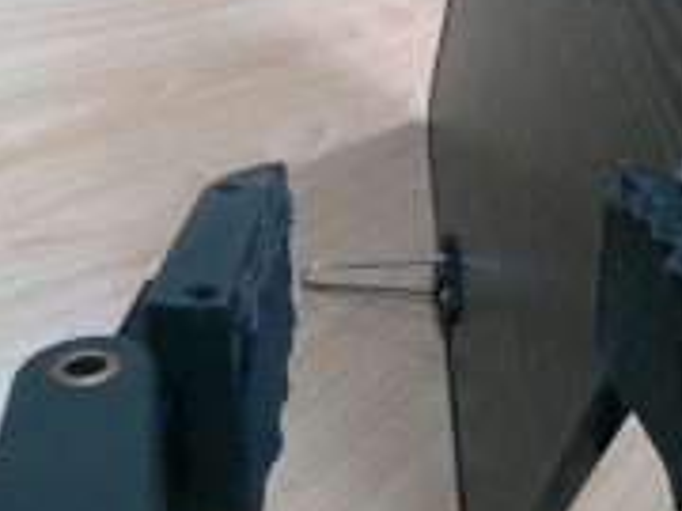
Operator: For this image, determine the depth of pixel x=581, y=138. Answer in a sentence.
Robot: Its depth is about 9.5 inches.
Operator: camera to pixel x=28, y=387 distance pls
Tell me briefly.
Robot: About 2.8 inches.
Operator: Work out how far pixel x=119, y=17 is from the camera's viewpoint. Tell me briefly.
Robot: 18.1 inches.
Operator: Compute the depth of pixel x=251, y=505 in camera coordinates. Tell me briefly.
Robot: Roughly 3.3 inches from the viewpoint.
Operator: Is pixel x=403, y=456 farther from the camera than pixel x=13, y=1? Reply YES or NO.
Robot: NO.
